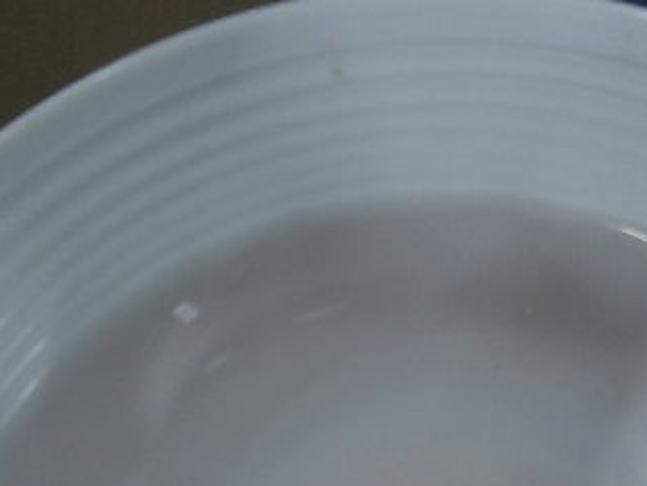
**how far away is the surface at (573,3) from the camera in this shot
(Unit: centimetres) Roughly is fine. Just the number.**
13

**I need to know which is nearer the camera, the surface at (297,346) or the surface at (456,44).**
surface at (456,44)

**Out of the surface at (528,474) and the surface at (532,134), which one is the farther away?**
surface at (528,474)

**need distance the surface at (297,346) to the surface at (639,91)
(Unit: centimetres) Roughly is fine. Just the number.**
7

